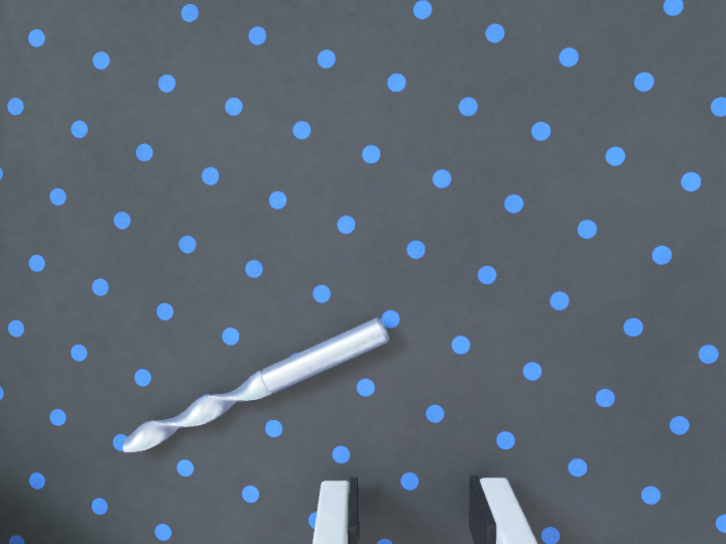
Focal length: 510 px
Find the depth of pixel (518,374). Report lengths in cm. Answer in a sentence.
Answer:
Pixel (518,374) appears at a camera distance of 12.0cm.
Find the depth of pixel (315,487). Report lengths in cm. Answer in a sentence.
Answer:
Pixel (315,487) appears at a camera distance of 12.5cm.
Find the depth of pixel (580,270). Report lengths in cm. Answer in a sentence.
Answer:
Pixel (580,270) appears at a camera distance of 11.8cm.
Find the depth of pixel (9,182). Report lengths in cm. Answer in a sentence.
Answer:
Pixel (9,182) appears at a camera distance of 12.9cm.
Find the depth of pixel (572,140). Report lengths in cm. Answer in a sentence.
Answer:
Pixel (572,140) appears at a camera distance of 11.7cm.
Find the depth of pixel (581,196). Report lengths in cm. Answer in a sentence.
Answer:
Pixel (581,196) appears at a camera distance of 11.8cm.
